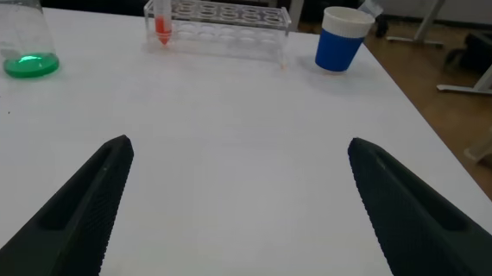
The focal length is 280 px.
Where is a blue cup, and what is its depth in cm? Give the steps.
Position in the image: (347, 22)
Edge pixels: (321, 36), (361, 43)
Apparent span = √((361 - 321)² + (43 - 36)²) = 41 px
Actual span ≈ 6.3 cm
Distance = focal length · actual span / apparent span = 280 · 6.3 / 41 = 43.0 cm
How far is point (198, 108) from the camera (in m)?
0.38
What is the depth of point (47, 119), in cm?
33.9
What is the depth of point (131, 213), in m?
0.26
